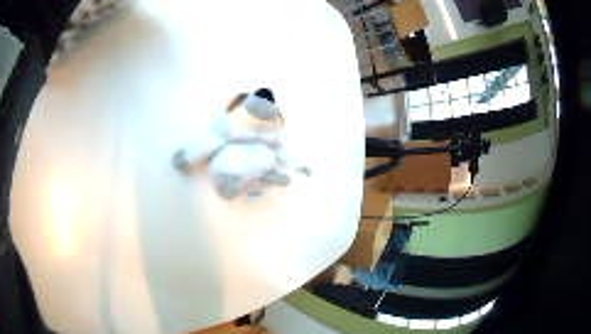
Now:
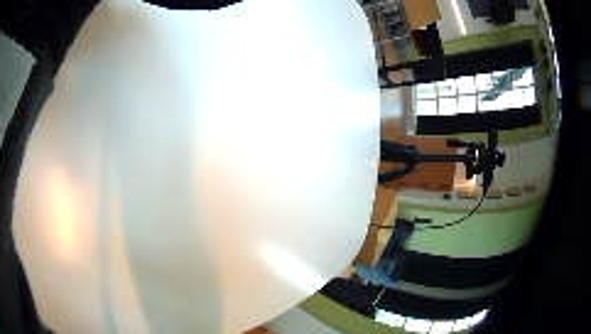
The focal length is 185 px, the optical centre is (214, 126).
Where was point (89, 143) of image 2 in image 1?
[105, 120]
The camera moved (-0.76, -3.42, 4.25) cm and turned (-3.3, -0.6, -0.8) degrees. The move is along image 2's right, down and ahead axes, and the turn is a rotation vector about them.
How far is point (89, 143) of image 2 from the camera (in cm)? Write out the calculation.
Match in image 1: (105, 120)
Lens distortion: too large to triangulate
Depth by eye ≈ 14.4 cm
